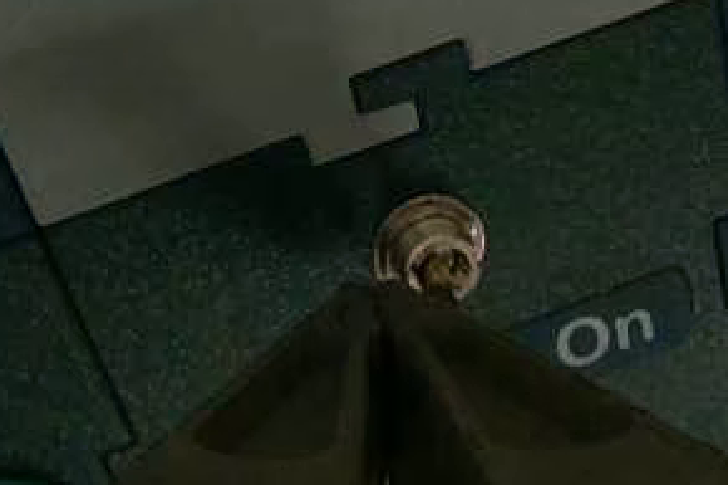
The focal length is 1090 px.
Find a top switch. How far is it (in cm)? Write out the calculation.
Pixel: (430, 242)
Edge pixels: (378, 230), (485, 255)
Span in the image = √((485 − 378)² + (255 − 230)²) = 110 px
True span ≈ 1.6 cm
Depth = focal length × true span / span in the image = 1090 × 1.6 / 110 = 15.9 cm
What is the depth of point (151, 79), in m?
0.141
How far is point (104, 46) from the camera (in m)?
0.139
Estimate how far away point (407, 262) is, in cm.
15.4
